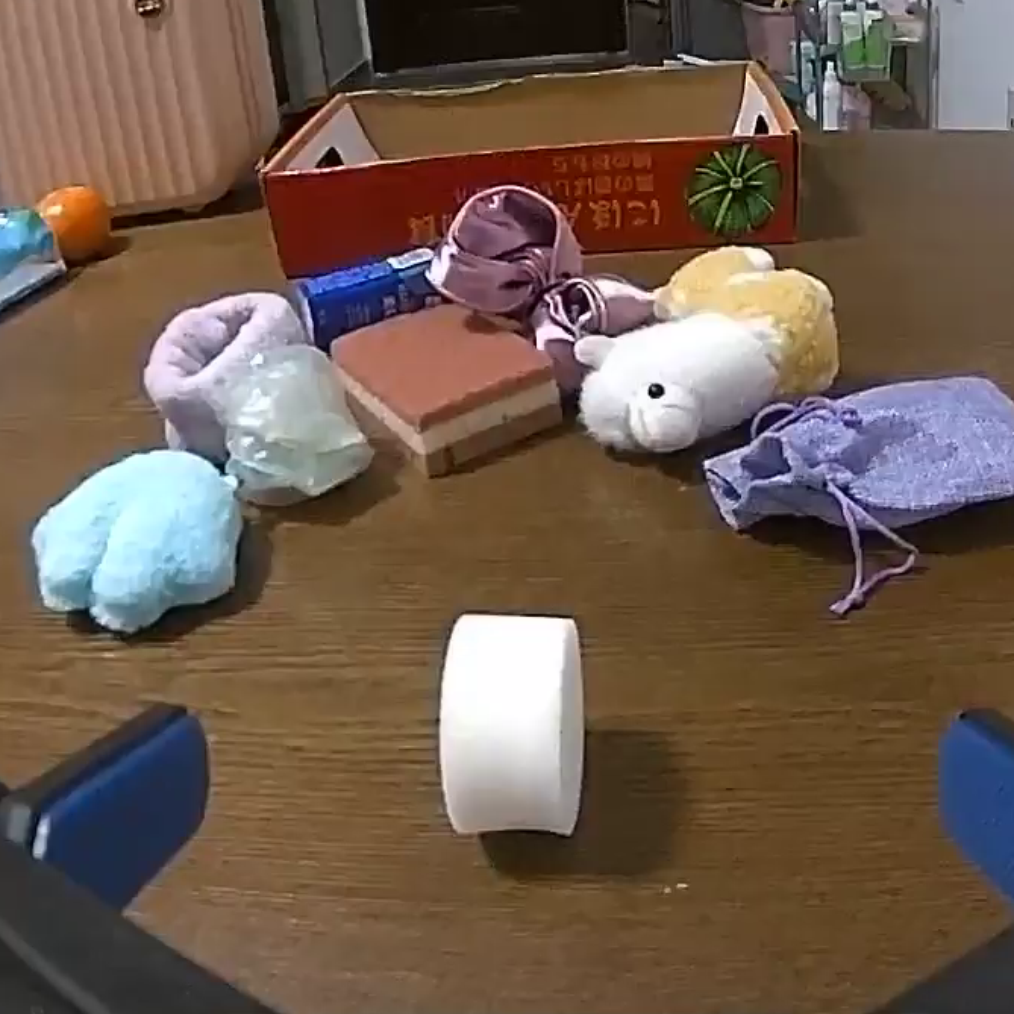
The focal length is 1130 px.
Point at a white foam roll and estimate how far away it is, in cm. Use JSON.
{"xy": [511, 723], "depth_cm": 28.0}
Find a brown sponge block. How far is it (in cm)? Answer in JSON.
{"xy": [447, 390], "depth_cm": 48.5}
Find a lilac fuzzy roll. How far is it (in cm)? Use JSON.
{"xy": [220, 363], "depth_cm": 49.5}
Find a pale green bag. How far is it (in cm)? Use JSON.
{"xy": [296, 428], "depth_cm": 45.1}
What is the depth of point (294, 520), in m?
0.465
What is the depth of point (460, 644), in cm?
29.4
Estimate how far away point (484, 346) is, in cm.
52.1
